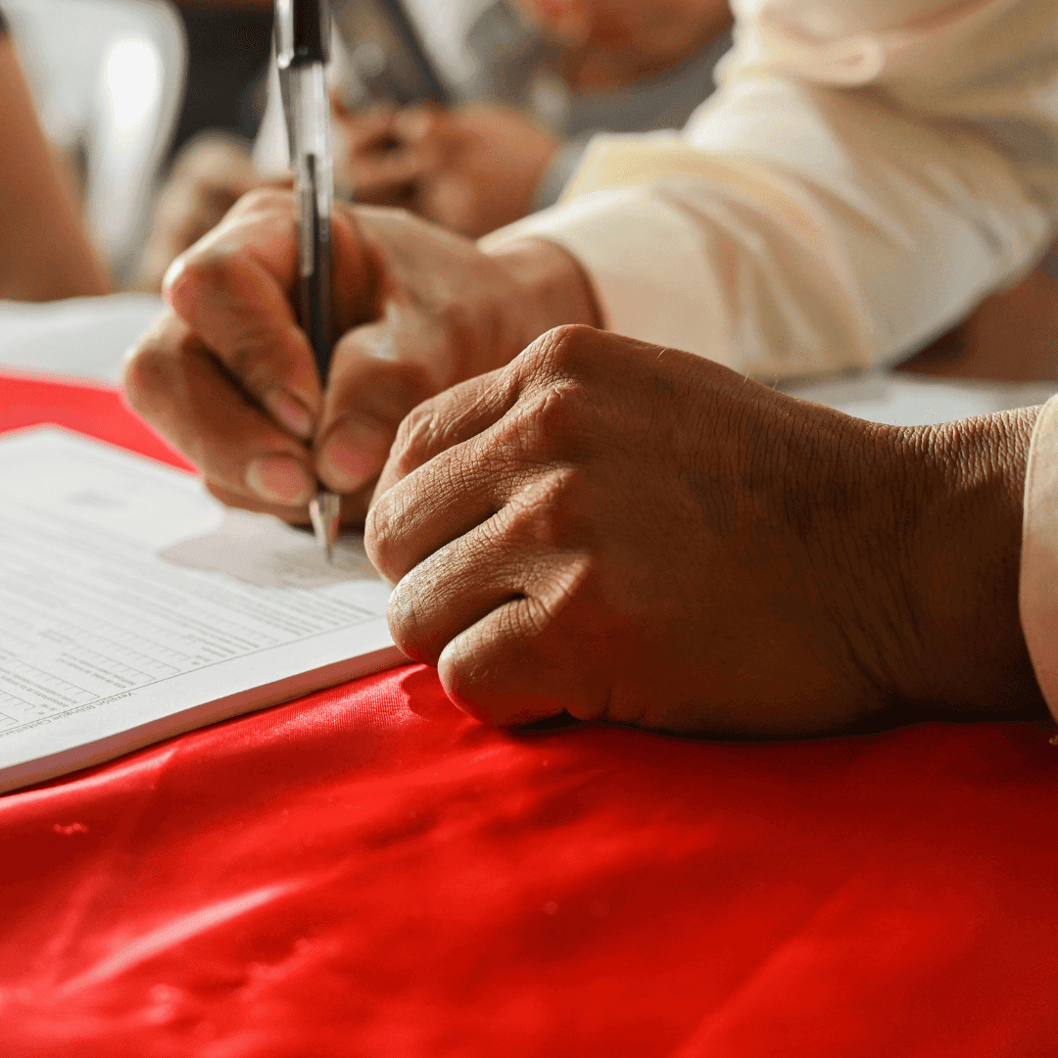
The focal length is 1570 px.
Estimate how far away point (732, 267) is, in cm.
46.7
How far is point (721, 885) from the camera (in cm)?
24.4
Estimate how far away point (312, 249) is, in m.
0.345
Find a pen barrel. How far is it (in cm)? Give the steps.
Pixel: (312, 206)
Edges: (309, 66), (321, 383)
Apparent size = sqrt((321 - 309)^2 + (383 - 66)^2) = 317 px
Real size: about 7.0 cm
Distance from the camera = focal length * real size / apparent size = 1570 * 7.0 / 317 = 34.7 cm
